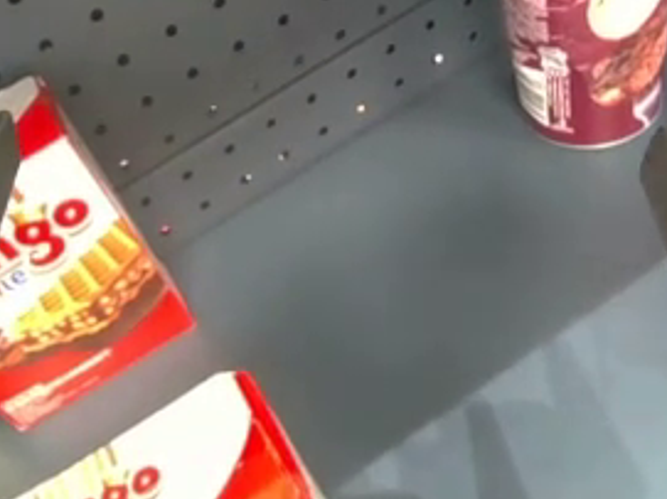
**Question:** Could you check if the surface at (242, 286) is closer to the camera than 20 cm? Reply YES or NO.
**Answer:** NO

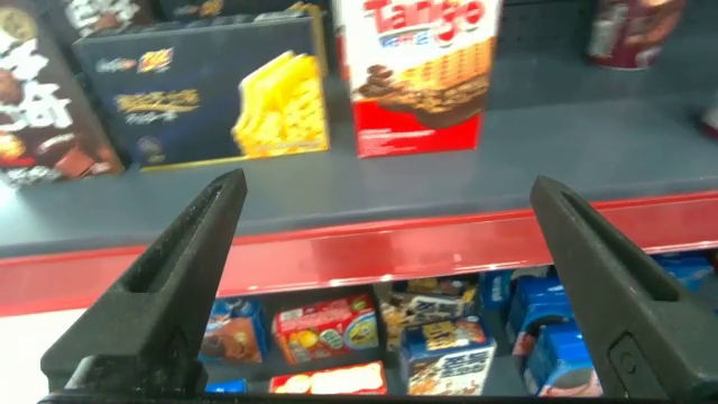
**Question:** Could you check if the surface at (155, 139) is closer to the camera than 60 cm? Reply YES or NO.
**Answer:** YES

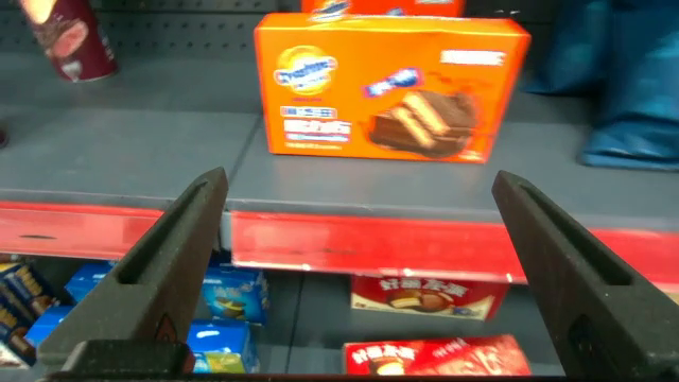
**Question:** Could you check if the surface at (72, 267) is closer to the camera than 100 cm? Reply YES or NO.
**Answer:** YES

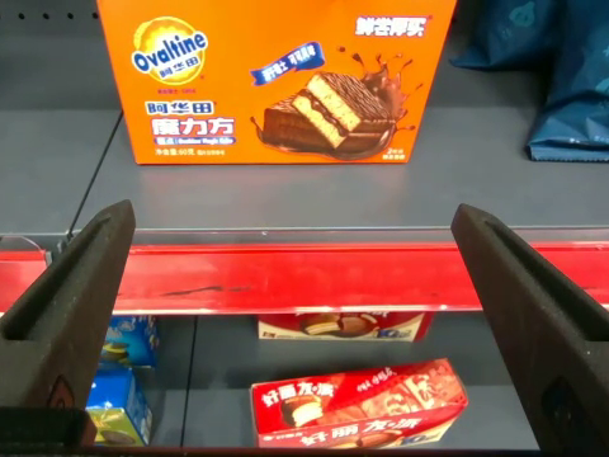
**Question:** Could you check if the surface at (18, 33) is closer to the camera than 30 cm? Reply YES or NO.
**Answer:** NO

